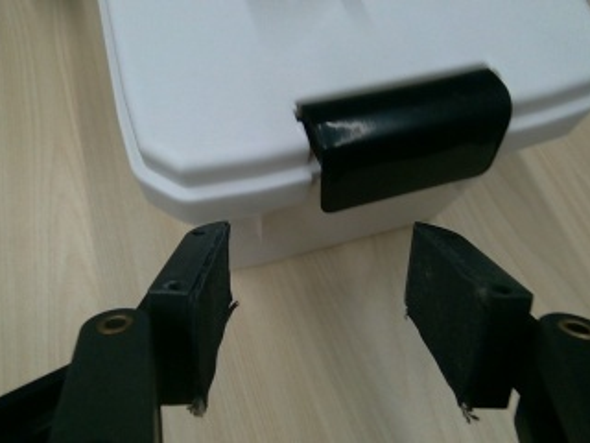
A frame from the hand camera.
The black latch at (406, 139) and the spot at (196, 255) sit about 8.0 cm from each other.
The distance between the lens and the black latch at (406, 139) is 12.9 cm.
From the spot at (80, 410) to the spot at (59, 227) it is 24.2 cm.
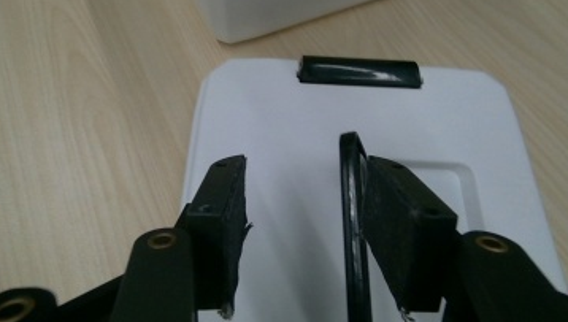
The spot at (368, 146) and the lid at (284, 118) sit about 4.6 cm from each other.
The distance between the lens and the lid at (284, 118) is 18.0 cm.
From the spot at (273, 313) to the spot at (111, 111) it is 14.9 cm.
